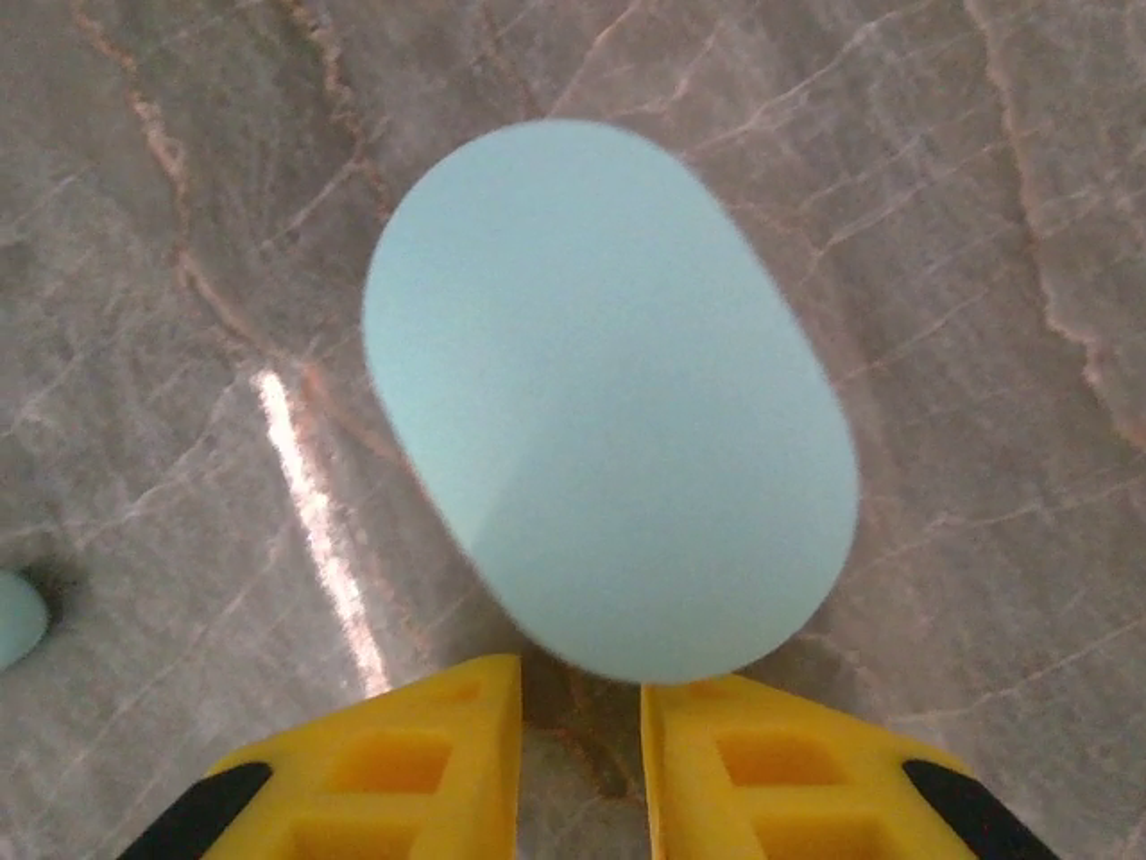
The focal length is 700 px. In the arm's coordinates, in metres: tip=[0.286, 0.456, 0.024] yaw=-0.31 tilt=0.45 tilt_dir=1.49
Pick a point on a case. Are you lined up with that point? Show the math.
Case: at (609, 393)
Where the gripper would land: (584, 682)
Offset right in the image ≈ 0.006 m
Offset up in the image ≈ 0.039 m
Image right, in the arm's axes = (cos(yaw), sin(yaw)) = (cos(-0.31), sin(-0.31)) = (0.952, -0.305)
Image up, in the arm's axes = (-sin(yaw), cos(yaw)) = (0.305, 0.952)
Move = offset right × image right + offset up × image up = 0.006 × (0.952, -0.305) + 0.039 × (0.305, 0.952) = (0.018, 0.035) m
Goal = tip + move = (0.286, 0.456) + (0.018, 0.035) = (0.304, 0.491) m
Length of the move = √(0.018² + 0.035²) = 0.039 m
Lined up (within 0.02 m)? 0.039 ≥ 0.02, so no
